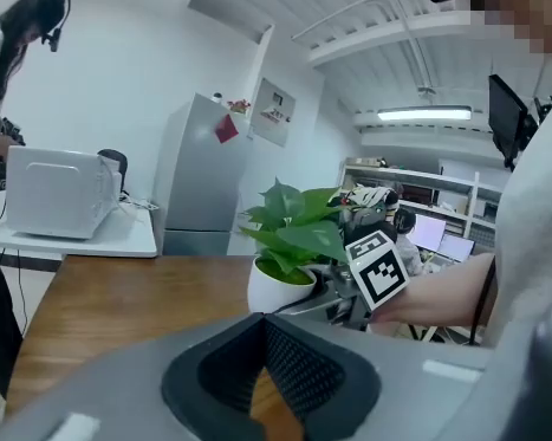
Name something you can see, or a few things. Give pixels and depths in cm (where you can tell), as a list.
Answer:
- table (129, 304): 26.5 cm
- pot (276, 285)

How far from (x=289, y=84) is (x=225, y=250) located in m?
1.795

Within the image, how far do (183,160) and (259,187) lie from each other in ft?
3.006

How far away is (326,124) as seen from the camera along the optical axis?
2.382 metres

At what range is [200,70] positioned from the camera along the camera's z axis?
4.104 feet

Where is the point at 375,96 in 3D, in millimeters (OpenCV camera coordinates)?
(1479, -1819, 2178)

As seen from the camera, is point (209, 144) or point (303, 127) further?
point (303, 127)

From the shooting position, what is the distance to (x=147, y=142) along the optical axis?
1.161 metres

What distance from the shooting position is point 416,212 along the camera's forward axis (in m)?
2.007

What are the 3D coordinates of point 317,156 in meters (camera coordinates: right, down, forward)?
(0.574, -0.878, 2.376)

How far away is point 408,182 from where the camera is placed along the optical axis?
7.979 feet

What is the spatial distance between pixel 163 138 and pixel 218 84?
75.0 centimetres

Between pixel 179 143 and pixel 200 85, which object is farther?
pixel 200 85

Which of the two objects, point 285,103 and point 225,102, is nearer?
point 225,102

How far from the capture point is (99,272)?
0.308 m

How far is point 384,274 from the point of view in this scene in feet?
0.657

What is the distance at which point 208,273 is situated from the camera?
499 mm

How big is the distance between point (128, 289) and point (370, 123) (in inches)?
144.04
